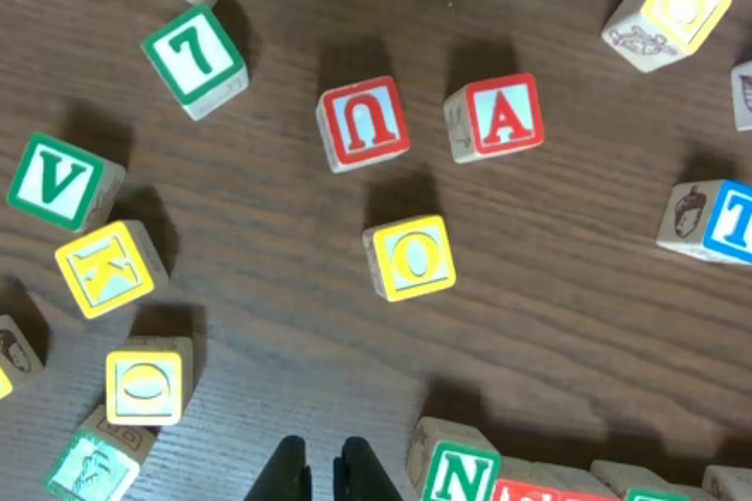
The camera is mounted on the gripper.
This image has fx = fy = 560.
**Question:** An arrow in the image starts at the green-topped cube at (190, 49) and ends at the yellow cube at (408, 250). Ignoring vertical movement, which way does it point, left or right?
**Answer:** Right.

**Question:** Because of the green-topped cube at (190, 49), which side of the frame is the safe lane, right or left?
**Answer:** Right.

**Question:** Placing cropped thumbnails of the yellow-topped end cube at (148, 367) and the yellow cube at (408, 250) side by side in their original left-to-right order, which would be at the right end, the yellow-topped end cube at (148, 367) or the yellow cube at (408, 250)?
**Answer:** The yellow cube.

